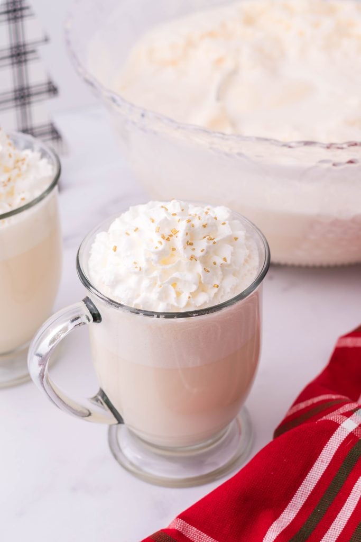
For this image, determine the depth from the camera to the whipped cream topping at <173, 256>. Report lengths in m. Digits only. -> 0.470
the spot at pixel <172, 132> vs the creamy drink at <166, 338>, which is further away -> spot at pixel <172, 132>
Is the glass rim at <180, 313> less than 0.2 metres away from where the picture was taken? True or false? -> false
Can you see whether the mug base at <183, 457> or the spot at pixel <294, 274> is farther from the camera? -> spot at pixel <294, 274>
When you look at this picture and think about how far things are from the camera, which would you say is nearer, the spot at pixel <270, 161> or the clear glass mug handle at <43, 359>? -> clear glass mug handle at <43, 359>
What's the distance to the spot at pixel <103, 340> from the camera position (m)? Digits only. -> 0.485
